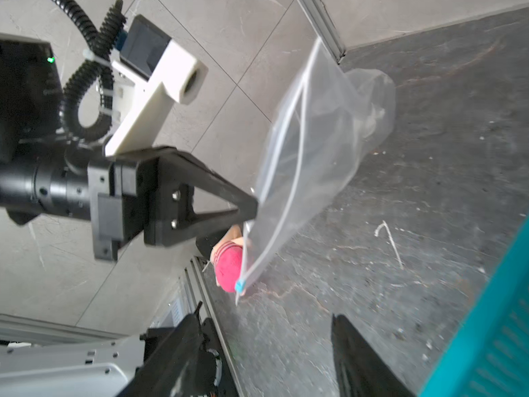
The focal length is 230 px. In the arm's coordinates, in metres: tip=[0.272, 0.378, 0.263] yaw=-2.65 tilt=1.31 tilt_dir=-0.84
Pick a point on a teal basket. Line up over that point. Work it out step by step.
Teal basket: pixel (526, 347)
Going straight down, the gripper lands at: (428, 384)
Offset right in the image ≈ 0.084 m
Offset up in the image ≈ 0.014 m
Image right, in the arm's axes = (cos(yaw), sin(yaw)) = (cos(-2.65), sin(-2.65)) = (-0.882, -0.472)
Image up, in the arm's axes = (-sin(yaw), cos(yaw)) = (0.472, -0.882)
Move = offset right × image right + offset up × image up = 0.084 × (-0.882, -0.472) + 0.014 × (0.472, -0.882) = (-0.067, -0.052) m
Goal = tip + move = (0.272, 0.378) + (-0.067, -0.052) = (0.205, 0.326) m
Distance to move = √((-0.067)² + (-0.052)²) = 0.085 m
Lined up before moving (within 0.02 m)? 0.085 ≥ 0.02, so no
